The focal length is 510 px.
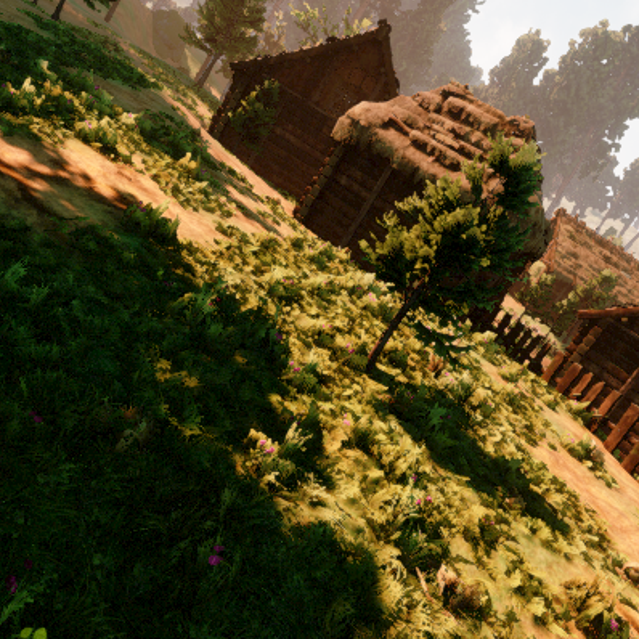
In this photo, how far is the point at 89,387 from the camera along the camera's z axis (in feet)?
12.3

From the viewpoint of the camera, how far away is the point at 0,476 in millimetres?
2958

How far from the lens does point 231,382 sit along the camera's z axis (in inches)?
197

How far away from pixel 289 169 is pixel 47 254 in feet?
60.0

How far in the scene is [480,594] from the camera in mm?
4218

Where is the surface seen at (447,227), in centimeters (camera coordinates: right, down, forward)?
(153, -112, 595)

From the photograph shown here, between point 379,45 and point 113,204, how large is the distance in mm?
17562

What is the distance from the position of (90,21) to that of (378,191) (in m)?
26.5

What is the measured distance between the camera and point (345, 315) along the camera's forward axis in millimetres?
8733

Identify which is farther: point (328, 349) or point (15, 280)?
point (328, 349)

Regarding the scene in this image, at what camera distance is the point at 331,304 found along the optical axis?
876 cm

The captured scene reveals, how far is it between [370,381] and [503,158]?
3.29 meters

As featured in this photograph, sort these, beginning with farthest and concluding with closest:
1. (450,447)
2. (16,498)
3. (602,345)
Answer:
(602,345) → (450,447) → (16,498)

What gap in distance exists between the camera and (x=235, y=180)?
48.6 feet

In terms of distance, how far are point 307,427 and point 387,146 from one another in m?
11.7

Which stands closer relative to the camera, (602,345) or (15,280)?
(15,280)

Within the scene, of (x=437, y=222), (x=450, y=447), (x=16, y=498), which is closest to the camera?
(x=16, y=498)

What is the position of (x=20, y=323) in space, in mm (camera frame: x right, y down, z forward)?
(-2189, 8, 3952)

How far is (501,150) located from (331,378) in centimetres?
340

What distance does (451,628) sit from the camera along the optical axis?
3.80 m

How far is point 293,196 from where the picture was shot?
21.2m

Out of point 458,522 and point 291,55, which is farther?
point 291,55

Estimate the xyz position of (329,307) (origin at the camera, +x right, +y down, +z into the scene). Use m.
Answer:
(0.20, -0.24, 8.59)
